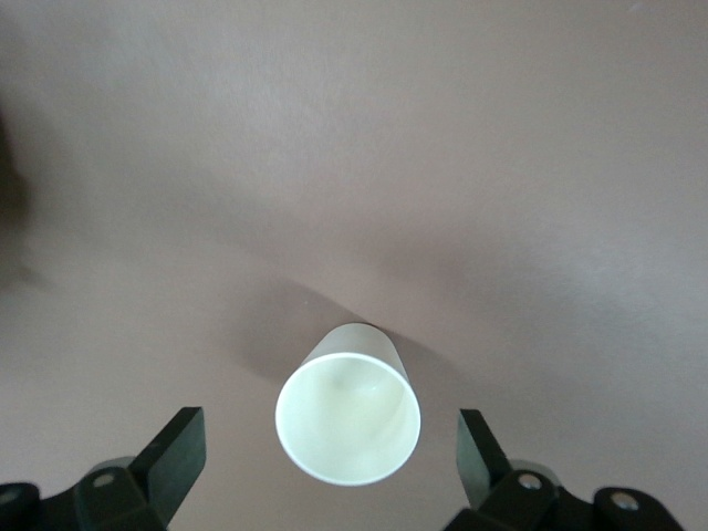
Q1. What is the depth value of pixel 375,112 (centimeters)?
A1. 27.4

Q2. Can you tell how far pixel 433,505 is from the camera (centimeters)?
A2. 32.8

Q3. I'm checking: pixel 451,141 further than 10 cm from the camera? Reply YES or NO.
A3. YES

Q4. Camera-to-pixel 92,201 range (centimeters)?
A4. 29.6

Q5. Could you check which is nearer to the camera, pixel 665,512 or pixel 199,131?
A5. pixel 665,512

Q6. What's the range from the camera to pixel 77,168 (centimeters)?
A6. 29.2

